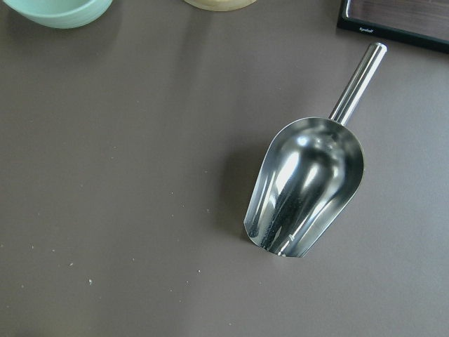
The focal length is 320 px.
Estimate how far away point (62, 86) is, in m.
0.373
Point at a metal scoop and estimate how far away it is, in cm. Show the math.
Pixel: (311, 172)
Opposite edges: (281, 130), (363, 162)
Apparent size = sqrt((363 - 281)^2 + (162 - 130)^2) = 88 px
Physical size ≈ 8.5 cm
Depth = focal length * physical size / apparent size = 320 * 8.5 / 88 = 30.9 cm
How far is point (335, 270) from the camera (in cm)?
34.1
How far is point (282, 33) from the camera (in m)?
0.389
